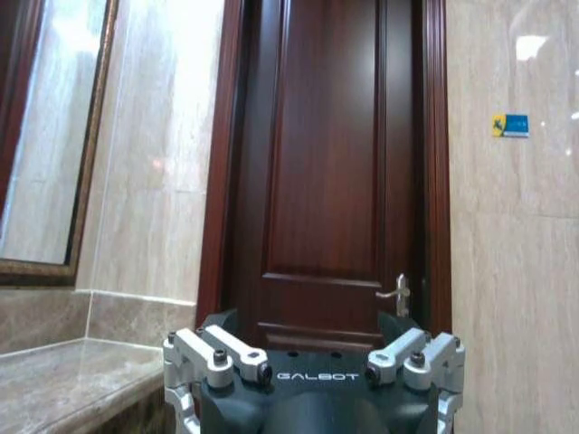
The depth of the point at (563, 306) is 36.4 inches.
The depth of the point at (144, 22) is 46.9 inches.
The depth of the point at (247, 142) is 45.4 inches.
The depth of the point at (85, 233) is 39.6 inches.
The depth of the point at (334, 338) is 40.7 inches.
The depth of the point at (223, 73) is 43.3 inches.
